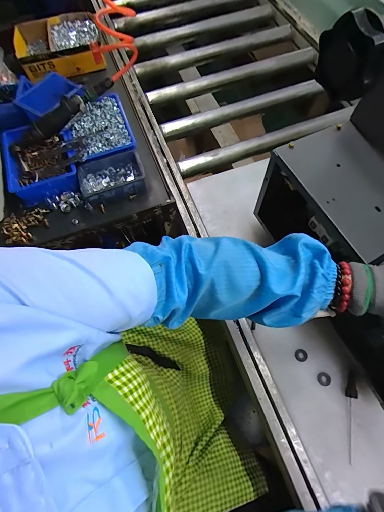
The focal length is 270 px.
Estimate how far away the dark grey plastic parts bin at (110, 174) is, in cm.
62.7
